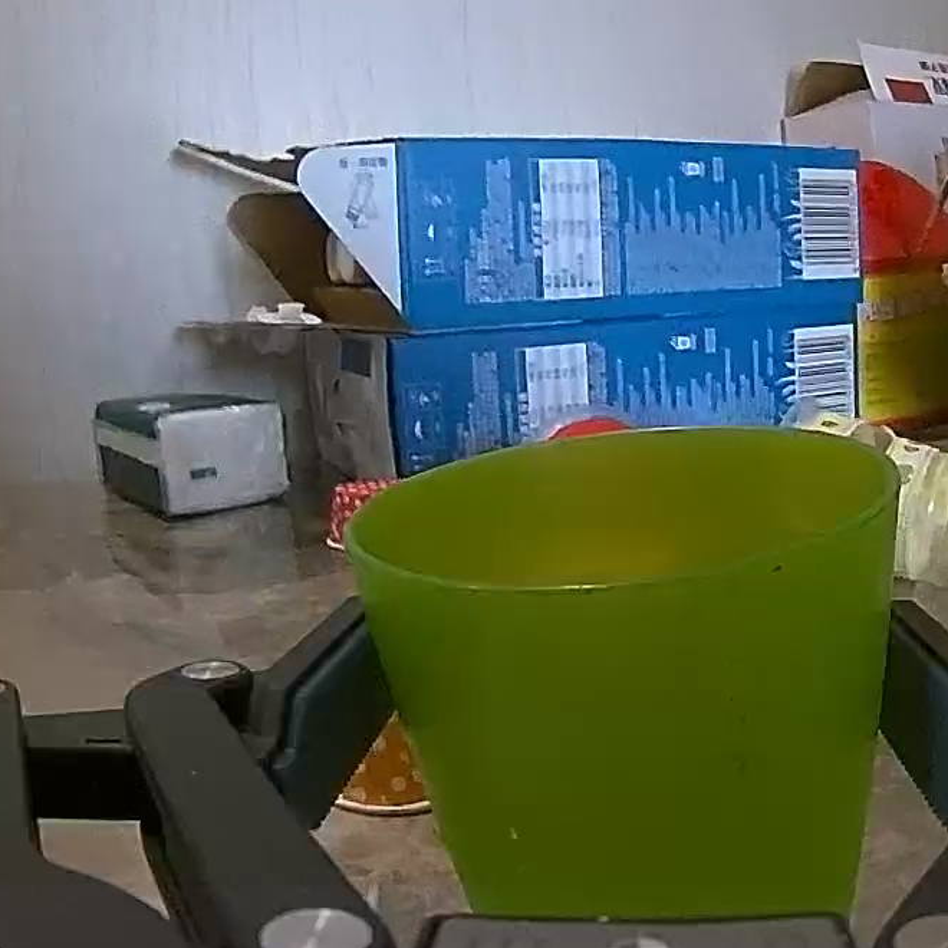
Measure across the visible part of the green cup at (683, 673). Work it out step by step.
Actual size ≈ 6.1 cm
Edge pixels: (385, 673), (884, 673)
Size in the image = 884 − 385 = 499 px
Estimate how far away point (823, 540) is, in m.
0.115
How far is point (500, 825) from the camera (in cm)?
12.1
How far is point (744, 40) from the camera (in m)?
0.963
